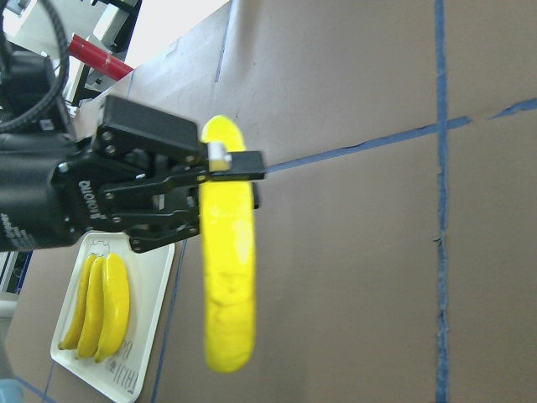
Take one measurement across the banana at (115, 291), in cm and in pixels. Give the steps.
True size ≈ 17.1 cm
Opposite edges: (109, 355), (119, 257)
Size in the image = √((119 - 109)² + (355 - 257)²) = 99 px
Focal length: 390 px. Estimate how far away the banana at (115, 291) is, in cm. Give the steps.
Distance = focal length · true size / size in the image = 390 · 17.1 / 99 = 67.4 cm
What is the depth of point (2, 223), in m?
0.245
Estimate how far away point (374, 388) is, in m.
0.341
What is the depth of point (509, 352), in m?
0.282
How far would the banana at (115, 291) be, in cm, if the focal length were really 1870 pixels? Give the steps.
Distance = focal length · true size / size in the image = 1870 · 17.1 / 99 = 323.0 cm
